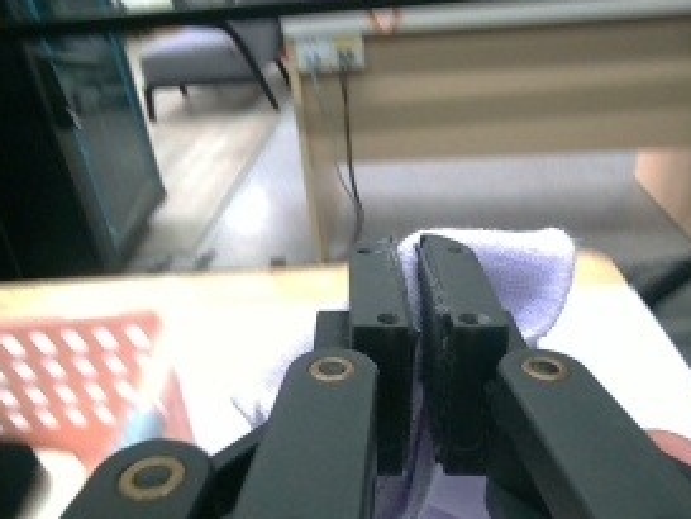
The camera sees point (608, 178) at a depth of 200 cm.
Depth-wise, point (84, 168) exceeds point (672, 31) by 22 cm.
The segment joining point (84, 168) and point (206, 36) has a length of 190 cm.
